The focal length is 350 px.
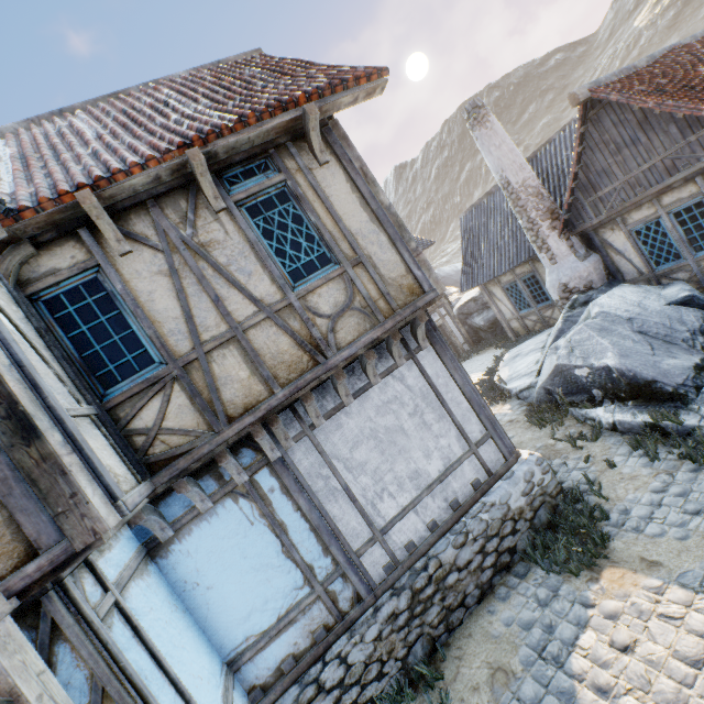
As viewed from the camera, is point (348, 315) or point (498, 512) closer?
point (348, 315)

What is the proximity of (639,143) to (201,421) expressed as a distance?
36.4 ft

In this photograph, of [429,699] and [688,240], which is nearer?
[429,699]

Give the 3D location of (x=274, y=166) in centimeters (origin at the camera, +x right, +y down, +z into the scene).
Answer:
(-103, -247, 470)

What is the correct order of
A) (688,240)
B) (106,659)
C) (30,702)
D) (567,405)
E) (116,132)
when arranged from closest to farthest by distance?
1. (30,702)
2. (106,659)
3. (116,132)
4. (567,405)
5. (688,240)

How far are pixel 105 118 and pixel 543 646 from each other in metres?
9.28

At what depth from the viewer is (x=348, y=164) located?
4.97 m

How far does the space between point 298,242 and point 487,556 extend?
524cm

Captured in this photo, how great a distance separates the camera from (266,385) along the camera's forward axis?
14.0 feet

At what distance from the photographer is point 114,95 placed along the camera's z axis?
20.2 feet

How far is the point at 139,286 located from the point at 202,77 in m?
4.62

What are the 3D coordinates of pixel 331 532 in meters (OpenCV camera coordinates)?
(-0.28, 2.45, 4.77)

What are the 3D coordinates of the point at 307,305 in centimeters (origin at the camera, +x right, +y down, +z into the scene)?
(-58, -60, 455)

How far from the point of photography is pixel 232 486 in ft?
14.8

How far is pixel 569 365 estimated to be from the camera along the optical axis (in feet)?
25.7

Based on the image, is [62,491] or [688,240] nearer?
[62,491]

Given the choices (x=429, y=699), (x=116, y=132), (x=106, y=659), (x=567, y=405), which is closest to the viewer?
(x=106, y=659)

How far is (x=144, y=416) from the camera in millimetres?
3859

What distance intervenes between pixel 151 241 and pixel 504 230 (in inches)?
522

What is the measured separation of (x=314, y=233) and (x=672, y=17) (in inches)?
3463

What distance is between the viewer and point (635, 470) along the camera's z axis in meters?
5.53

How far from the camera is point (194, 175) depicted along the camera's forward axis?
4.20 m

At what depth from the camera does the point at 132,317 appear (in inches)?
156
